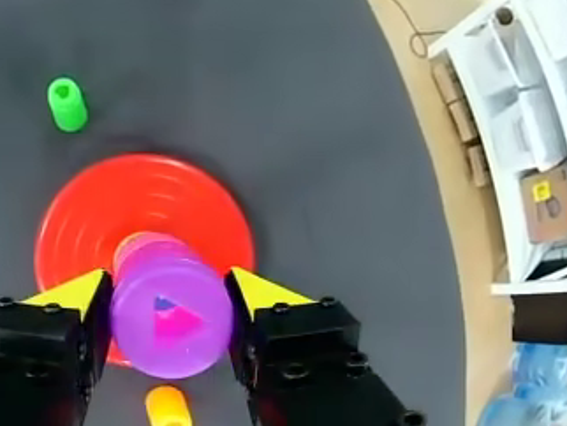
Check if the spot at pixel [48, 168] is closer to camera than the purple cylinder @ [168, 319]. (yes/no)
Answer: no
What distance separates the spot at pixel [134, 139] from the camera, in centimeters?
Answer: From the viewpoint of this photo, the spot at pixel [134, 139] is 28.7 cm away.
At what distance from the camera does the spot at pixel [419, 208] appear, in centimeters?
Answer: The depth of the spot at pixel [419, 208] is 40.1 cm.
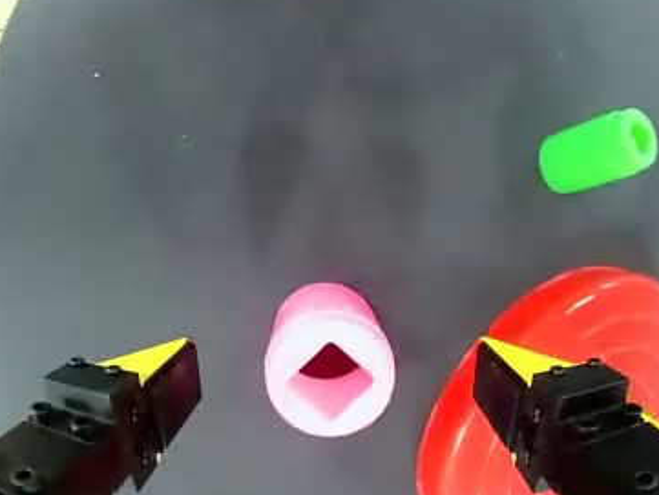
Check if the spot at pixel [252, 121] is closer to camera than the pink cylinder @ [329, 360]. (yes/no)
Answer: no
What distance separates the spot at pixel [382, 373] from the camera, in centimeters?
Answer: From the viewpoint of this photo, the spot at pixel [382, 373] is 9.4 cm away.
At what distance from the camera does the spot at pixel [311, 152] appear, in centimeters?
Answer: The depth of the spot at pixel [311, 152] is 14.6 cm.
